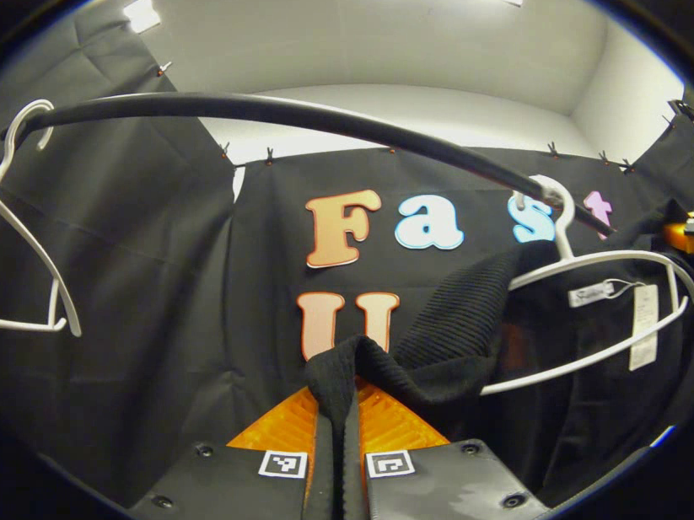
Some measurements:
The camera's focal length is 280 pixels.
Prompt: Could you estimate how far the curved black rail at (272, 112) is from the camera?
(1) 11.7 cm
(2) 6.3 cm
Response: 1

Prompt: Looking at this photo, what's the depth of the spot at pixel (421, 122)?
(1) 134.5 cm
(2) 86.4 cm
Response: 1

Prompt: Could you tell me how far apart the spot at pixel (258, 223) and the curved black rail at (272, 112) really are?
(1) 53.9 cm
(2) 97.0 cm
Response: 2

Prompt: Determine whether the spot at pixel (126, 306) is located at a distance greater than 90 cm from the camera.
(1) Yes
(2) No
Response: 2

